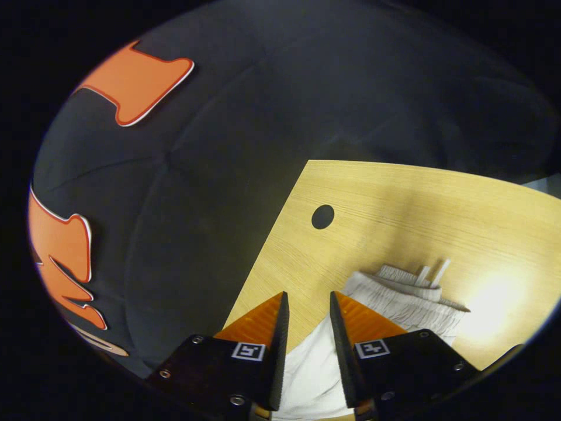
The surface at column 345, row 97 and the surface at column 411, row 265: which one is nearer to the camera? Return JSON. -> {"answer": "surface at column 411, row 265"}
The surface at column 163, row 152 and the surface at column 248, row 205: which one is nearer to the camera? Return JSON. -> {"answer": "surface at column 163, row 152"}
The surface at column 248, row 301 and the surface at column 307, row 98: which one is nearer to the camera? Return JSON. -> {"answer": "surface at column 307, row 98"}
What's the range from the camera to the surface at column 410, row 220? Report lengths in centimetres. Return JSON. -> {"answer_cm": 22.8}
